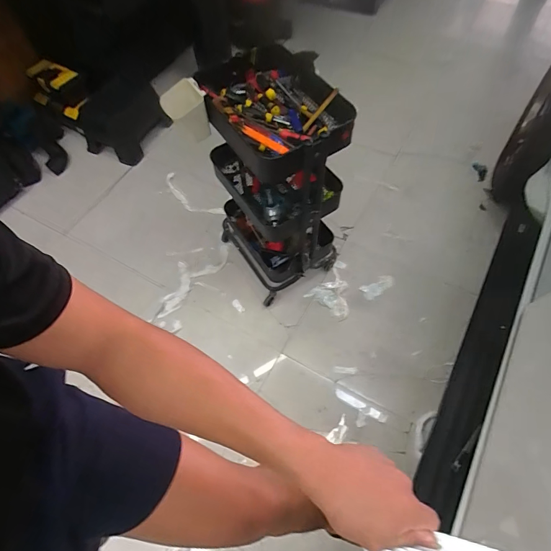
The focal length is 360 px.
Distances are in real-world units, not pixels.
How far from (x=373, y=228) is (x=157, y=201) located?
1129mm

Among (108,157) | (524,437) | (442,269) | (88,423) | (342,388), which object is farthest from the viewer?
(108,157)

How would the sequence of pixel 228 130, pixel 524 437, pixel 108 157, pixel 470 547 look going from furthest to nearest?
1. pixel 108 157
2. pixel 228 130
3. pixel 524 437
4. pixel 470 547

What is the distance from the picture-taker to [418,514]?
1.135 feet

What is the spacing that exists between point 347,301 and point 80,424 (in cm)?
117.7

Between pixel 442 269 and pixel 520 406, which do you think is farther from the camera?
pixel 442 269

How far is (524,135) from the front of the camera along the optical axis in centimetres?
160.3

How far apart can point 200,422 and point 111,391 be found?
0.09 metres

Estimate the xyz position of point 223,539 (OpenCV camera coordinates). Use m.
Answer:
(-0.071, 0.356, 0.486)

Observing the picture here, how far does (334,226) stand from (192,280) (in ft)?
2.29

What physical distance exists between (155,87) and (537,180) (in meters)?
1.88

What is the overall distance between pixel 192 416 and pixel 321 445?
129 mm

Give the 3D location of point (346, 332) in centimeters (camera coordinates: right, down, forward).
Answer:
(28.4, 22.7, 144.2)

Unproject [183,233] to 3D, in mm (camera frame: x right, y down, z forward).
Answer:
(-476, -216, 1860)

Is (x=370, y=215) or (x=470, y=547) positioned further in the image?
(x=370, y=215)

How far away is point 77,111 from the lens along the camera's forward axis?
207.9cm

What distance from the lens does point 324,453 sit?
13.55 inches

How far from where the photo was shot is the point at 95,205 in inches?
78.60

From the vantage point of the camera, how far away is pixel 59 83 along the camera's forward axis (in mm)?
2052

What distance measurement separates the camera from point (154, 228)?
188.0 cm

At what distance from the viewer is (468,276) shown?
1461 millimetres

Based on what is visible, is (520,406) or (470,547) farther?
(520,406)

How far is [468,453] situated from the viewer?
86.6 centimetres
